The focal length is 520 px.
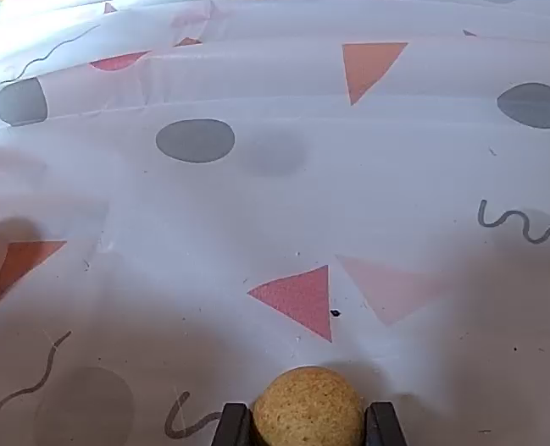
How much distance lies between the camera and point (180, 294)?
15.6cm

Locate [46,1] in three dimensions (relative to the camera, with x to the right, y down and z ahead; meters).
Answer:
(-0.169, -0.167, 0.335)

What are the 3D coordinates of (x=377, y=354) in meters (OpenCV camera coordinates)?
(0.027, 0.035, 0.134)

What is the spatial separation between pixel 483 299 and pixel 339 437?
65 mm

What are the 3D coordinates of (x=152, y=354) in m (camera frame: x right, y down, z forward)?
(-0.035, 0.036, 0.141)

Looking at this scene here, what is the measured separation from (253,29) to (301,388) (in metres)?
0.225

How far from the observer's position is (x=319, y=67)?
0.210 metres

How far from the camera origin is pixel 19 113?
0.233 m

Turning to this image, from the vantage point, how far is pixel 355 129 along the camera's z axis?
20.5 cm

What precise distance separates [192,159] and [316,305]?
0.272 feet

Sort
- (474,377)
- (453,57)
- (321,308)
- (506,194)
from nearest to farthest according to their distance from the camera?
1. (474,377)
2. (321,308)
3. (506,194)
4. (453,57)

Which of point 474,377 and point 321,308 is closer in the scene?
point 474,377

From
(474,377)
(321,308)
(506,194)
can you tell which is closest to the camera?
(474,377)

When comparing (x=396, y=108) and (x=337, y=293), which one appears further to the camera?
(x=396, y=108)

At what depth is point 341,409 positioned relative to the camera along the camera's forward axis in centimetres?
10.8

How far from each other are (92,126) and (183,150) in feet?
0.167

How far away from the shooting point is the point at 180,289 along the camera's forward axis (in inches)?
6.18

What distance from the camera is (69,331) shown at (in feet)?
0.491

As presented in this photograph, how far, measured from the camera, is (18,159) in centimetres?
21.9

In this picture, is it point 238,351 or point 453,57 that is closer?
point 238,351

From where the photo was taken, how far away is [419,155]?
0.191 m

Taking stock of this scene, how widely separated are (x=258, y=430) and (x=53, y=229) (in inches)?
4.58

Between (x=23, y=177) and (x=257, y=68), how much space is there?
0.364 feet
